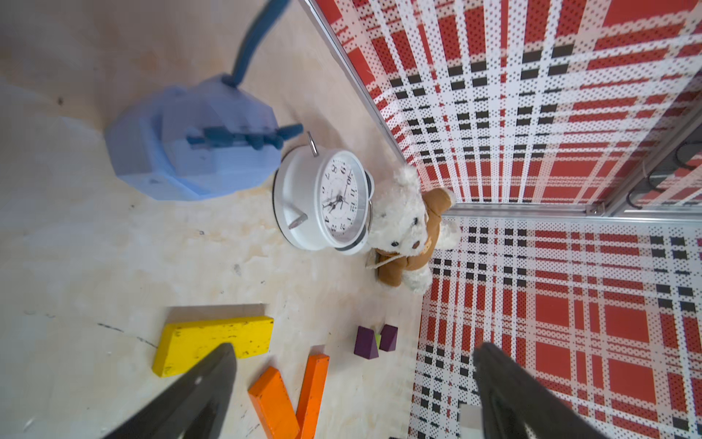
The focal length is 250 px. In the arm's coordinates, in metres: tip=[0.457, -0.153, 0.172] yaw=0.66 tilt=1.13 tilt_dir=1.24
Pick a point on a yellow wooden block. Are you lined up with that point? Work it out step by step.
Yellow wooden block: at (188, 340)
Going straight down, the gripper lands at: (161, 302)
Offset right in the image: about 0.013 m
Offset up in the image: about -0.026 m
Image right, in the arm's axes = (cos(yaw), sin(yaw)) = (cos(0.66), sin(0.66)) = (0.790, 0.613)
Image up, in the arm's axes = (-sin(yaw), cos(yaw)) = (-0.613, 0.790)
Move = offset right * image right + offset up * image up = 0.013 * (0.790, 0.613) + (-0.026) * (-0.613, 0.790) = (0.026, -0.013) m
New position = tip + move = (0.457, -0.153) + (0.026, -0.013) = (0.483, -0.166) m
Distance to move = sqrt(0.026^2 + (-0.013)^2) = 0.029 m
Lined up (within 0.02 m)? 0.029 >= 0.02, so no
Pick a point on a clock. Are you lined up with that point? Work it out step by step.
Clock: at (323, 183)
Going straight down, the gripper lands at: (161, 302)
Offset right in the image: about 0.117 m
Offset up in the image: about 0.090 m
Image right, in the arm's axes = (cos(yaw), sin(yaw)) = (cos(0.66), sin(0.66)) = (0.790, 0.613)
Image up, in the arm's axes = (-sin(yaw), cos(yaw)) = (-0.613, 0.790)
Move = offset right * image right + offset up * image up = 0.117 * (0.790, 0.613) + 0.090 * (-0.613, 0.790) = (0.037, 0.143) m
New position = tip + move = (0.457, -0.153) + (0.037, 0.143) = (0.494, -0.010) m
Distance to move = sqrt(0.037^2 + 0.143^2) = 0.148 m
Lined up (within 0.02 m)? 0.148 >= 0.02, so no
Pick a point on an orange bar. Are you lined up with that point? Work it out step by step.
Orange bar: at (269, 397)
Going straight down, the gripper lands at: (161, 302)
Offset right in the image: about 0.090 m
Offset up in the image: about -0.106 m
Image right, in the arm's axes = (cos(yaw), sin(yaw)) = (cos(0.66), sin(0.66)) = (0.790, 0.613)
Image up, in the arm's axes = (-sin(yaw), cos(yaw)) = (-0.613, 0.790)
Move = offset right * image right + offset up * image up = 0.090 * (0.790, 0.613) + (-0.106) * (-0.613, 0.790) = (0.136, -0.029) m
New position = tip + move = (0.457, -0.153) + (0.136, -0.029) = (0.593, -0.182) m
Distance to move = sqrt(0.136^2 + (-0.029)^2) = 0.139 m
Lined up (within 0.02 m)? 0.139 >= 0.02, so no
